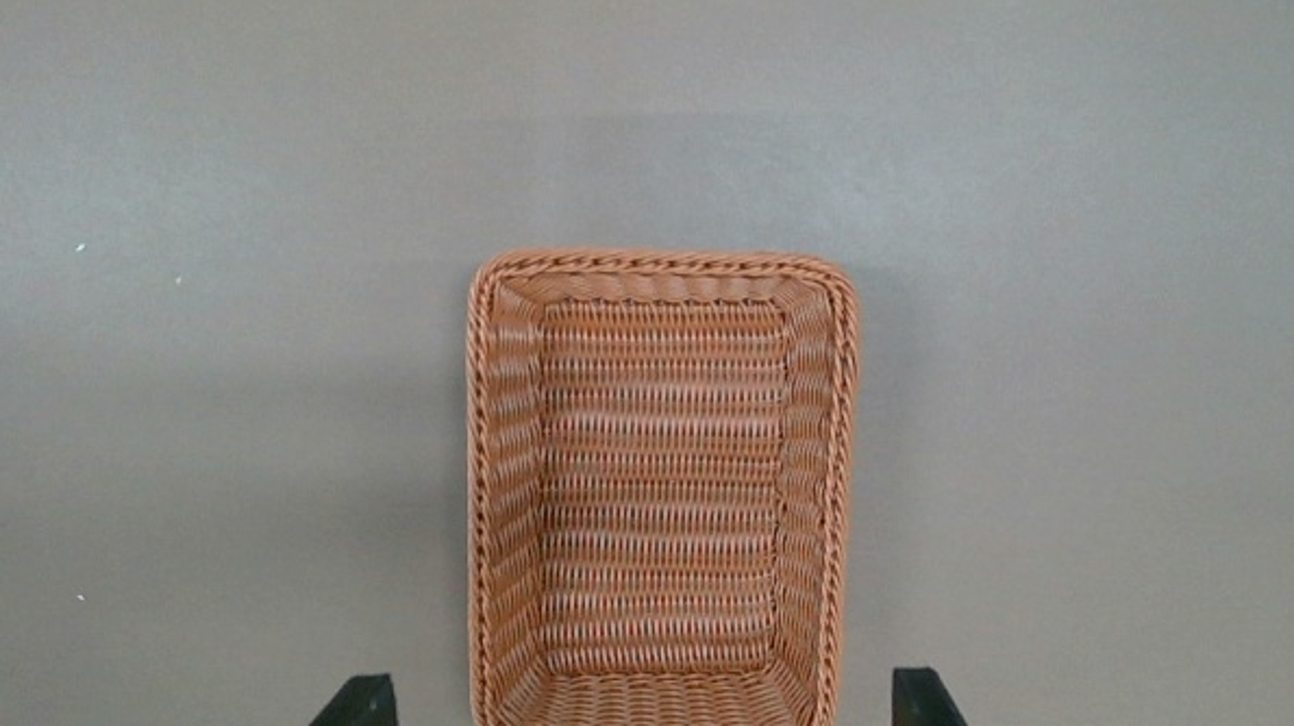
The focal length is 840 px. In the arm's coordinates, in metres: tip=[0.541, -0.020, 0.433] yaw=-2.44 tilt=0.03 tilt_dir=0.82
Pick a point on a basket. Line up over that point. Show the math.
Basket: pixel (660, 396)
Spot straight below the gripper: (695, 393)
Offset right in the image ≈ -0.025 m
Offset up in the image ≈ -0.003 m
Image right, in the arm's axes = (cos(yaw), sin(yaw)) = (cos(-2.44), sin(-2.44)) = (-0.764, -0.645)
Image up, in the arm's axes = (-sin(yaw), cos(yaw)) = (0.645, -0.764)
Move = offset right * image right + offset up * image up = -0.025 * (-0.764, -0.645) + (-0.003) * (0.645, -0.764) = (0.017, 0.018) m
New position = tip + move = (0.541, -0.020) + (0.017, 0.018) = (0.558, -0.002) m
Length of the move = sqrt(0.017^2 + 0.018^2) = 0.025 m
Lined up already (within 0.02 m)? 0.025 >= 0.02, so no
